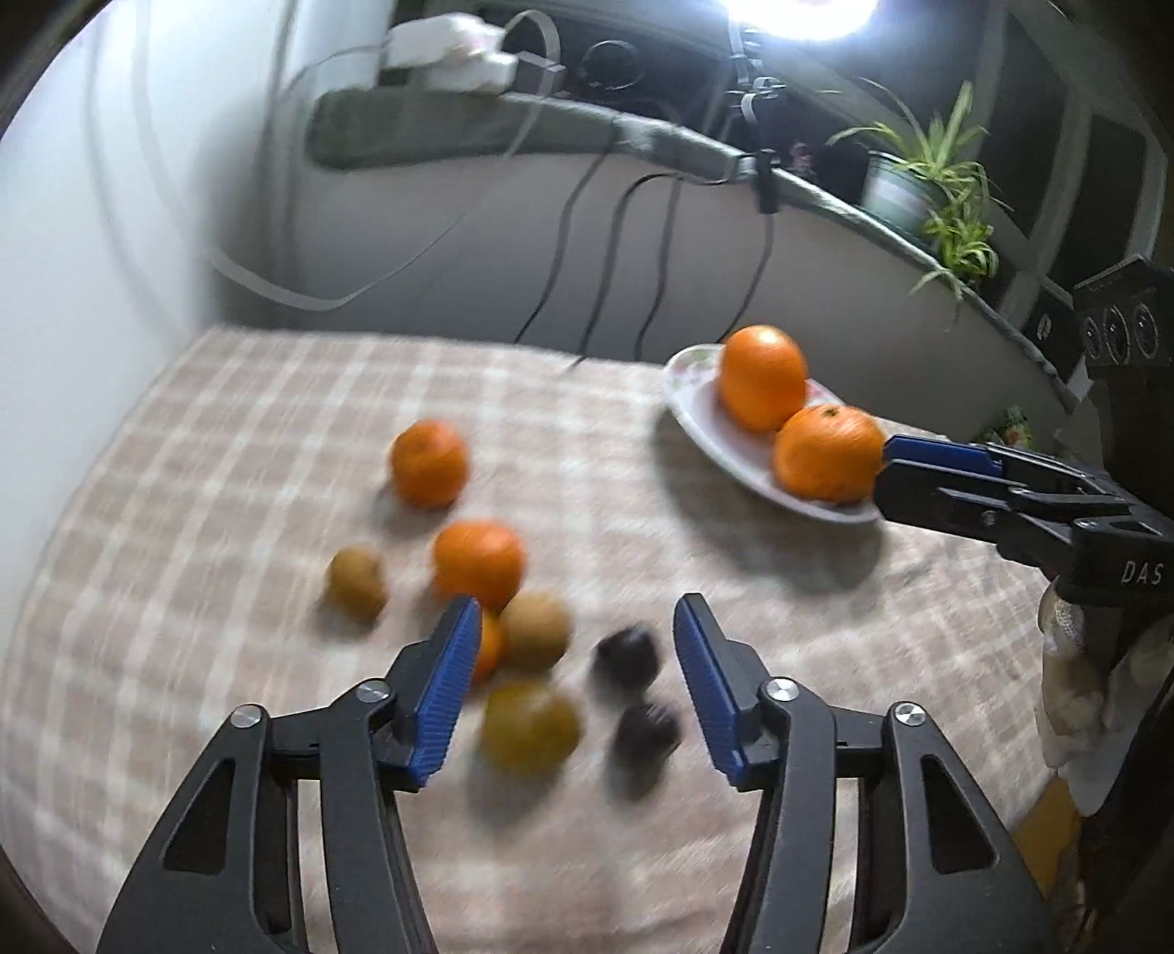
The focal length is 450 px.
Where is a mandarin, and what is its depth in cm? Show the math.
Location: (479, 562)
Edge pixels: (431, 549), (523, 575)
Span in the image = sqrt((523 - 431)^2 + (575 - 549)^2) = 96 px
Actual span ≈ 3.6 cm
Distance from the camera = focal length * actual span / span in the image = 450 * 3.6 / 96 = 16.9 cm
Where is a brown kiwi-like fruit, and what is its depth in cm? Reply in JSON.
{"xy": [536, 632], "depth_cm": 15.1}
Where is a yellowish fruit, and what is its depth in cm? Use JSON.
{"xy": [530, 727], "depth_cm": 11.9}
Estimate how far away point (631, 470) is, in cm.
25.4
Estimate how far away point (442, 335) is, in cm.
44.3
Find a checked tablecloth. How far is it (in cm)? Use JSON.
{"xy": [221, 514], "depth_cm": 16.6}
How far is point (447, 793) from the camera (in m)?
0.118
